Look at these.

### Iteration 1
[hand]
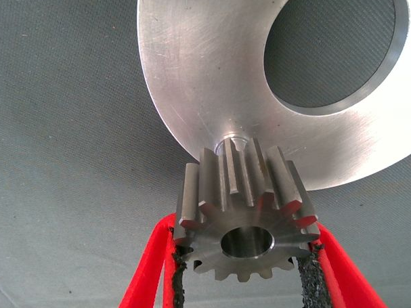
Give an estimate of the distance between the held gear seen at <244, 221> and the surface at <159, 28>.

2.6 inches.

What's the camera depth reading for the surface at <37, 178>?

5.1 inches.

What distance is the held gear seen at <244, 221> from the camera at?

2.7 inches.

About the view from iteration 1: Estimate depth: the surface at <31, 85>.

4.1 inches.

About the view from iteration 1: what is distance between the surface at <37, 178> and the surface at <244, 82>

4.3 inches.


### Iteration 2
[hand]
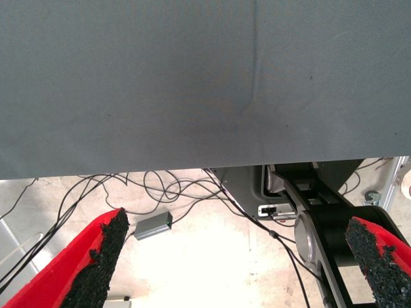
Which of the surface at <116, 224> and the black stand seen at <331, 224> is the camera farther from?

The black stand seen at <331, 224>.

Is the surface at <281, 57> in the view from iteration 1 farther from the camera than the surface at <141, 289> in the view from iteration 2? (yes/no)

No.

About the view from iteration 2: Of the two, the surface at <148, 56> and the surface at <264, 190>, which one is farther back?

The surface at <264, 190>.

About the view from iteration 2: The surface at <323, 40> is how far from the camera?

7.9 inches.

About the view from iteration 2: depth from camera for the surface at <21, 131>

9.4 inches.

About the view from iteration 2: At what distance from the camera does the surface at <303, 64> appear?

8.3 inches.

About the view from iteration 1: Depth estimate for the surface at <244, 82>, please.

3.9 inches.

